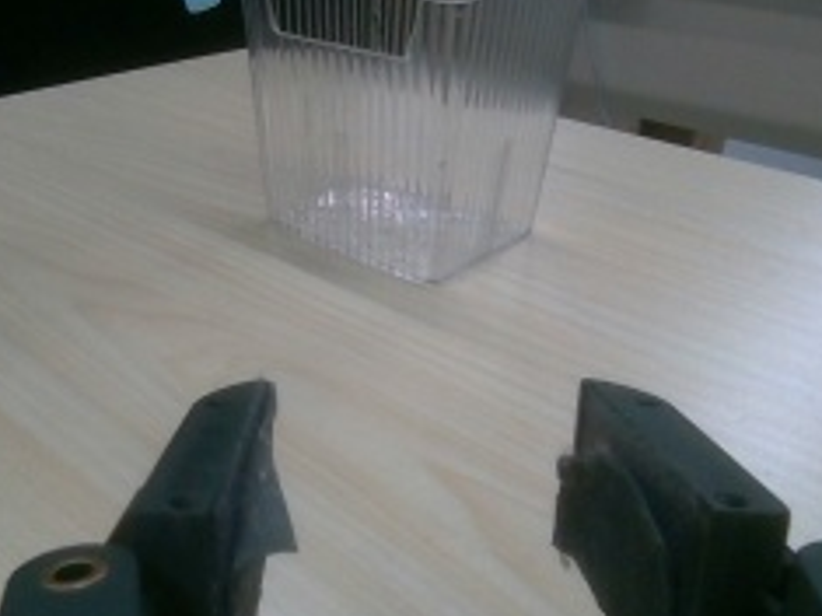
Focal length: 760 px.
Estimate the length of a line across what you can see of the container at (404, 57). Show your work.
True span ~ 12.2 cm
Edge pixels: (260, 124), (554, 124)
Span in pixels = 554 - 260 = 294 px
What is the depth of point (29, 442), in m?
0.224
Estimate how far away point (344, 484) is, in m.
0.212
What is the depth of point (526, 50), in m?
0.277
